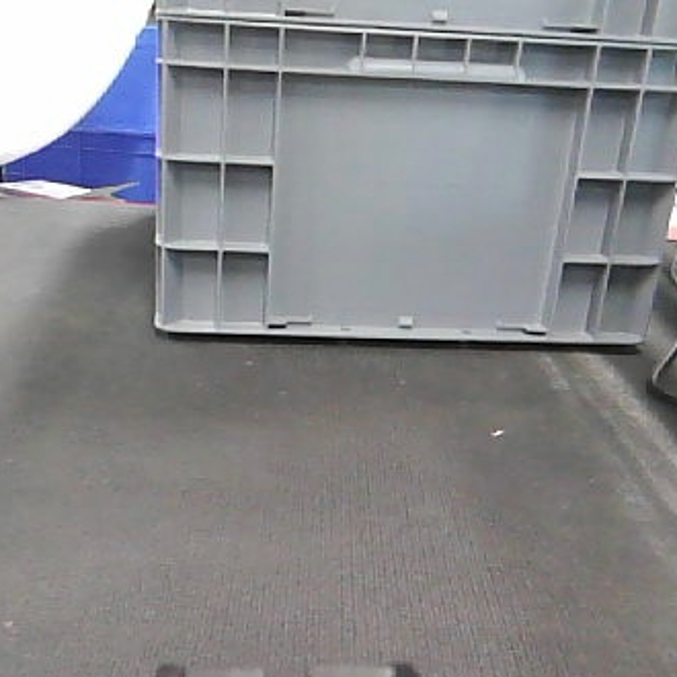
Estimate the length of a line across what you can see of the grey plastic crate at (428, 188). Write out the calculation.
Actual size ≈ 37.8 cm
Opposite edges: (163, 174), (671, 201)
Size in the image = √((671 - 163)² + (201 - 174)²) = 509 px
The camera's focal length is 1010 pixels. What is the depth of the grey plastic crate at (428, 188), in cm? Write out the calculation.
Depth = focal length × actual size / size in the image = 1010 × 37.8 / 509 = 75.0 cm
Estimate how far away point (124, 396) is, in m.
0.67
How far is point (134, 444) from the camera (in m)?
0.60
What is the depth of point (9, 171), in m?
1.56
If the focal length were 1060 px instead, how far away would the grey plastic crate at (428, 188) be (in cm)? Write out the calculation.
Depth = focal length × actual size / size in the image = 1060 × 37.8 / 509 = 78.7 cm
